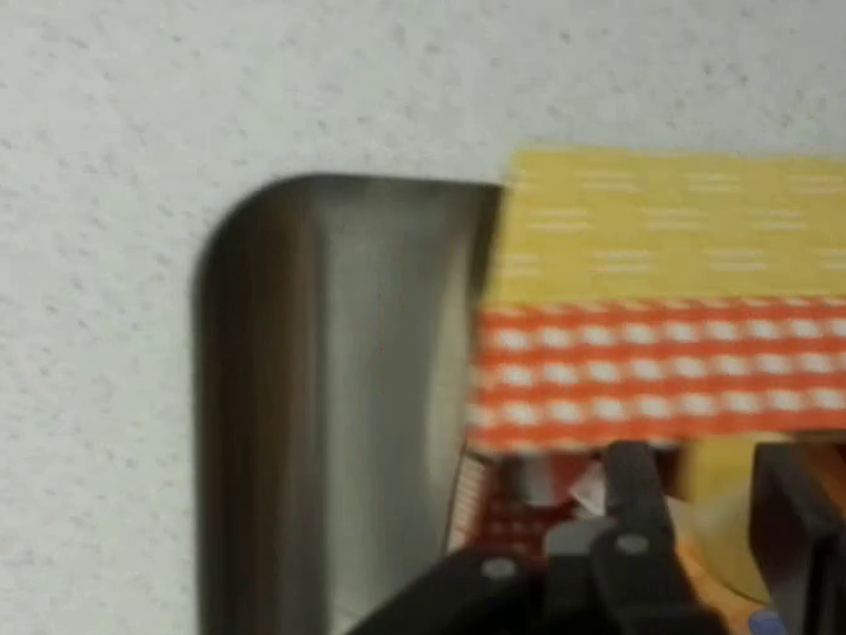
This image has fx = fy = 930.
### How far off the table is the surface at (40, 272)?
0.000 m

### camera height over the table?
0.309 m

